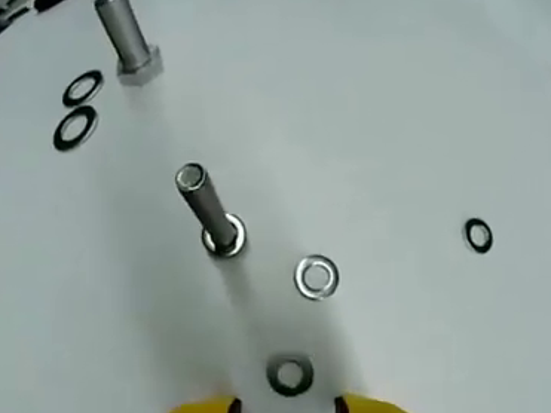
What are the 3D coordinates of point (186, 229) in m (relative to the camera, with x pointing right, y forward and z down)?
(-0.042, 0.144, 0.010)

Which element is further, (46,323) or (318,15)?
(318,15)

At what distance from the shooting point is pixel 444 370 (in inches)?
4.49

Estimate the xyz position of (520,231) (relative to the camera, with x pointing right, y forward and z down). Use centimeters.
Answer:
(14.0, 14.1, 0.7)

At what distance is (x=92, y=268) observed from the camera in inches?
5.41

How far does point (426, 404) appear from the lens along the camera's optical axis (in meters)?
0.108

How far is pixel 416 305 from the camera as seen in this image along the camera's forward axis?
127 millimetres

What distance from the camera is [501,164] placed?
6.22 inches

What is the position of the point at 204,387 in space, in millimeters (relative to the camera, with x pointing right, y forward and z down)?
(-31, 115, 76)

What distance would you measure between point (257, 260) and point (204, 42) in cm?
16.2

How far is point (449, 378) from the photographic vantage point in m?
0.112

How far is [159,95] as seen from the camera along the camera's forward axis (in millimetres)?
180

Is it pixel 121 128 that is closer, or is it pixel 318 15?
pixel 121 128

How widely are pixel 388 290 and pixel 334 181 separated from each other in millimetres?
57

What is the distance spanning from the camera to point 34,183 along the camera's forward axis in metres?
0.161

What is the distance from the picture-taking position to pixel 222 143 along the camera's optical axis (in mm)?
163

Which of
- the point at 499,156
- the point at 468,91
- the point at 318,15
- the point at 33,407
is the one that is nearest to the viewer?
the point at 33,407

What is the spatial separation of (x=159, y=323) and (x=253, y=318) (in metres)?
0.043

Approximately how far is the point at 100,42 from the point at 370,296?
0.282 m

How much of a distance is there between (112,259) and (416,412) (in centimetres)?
16.2

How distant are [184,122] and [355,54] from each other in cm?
12.0

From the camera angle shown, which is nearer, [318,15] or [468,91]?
[468,91]

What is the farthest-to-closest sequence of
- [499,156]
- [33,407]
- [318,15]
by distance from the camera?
[318,15], [499,156], [33,407]
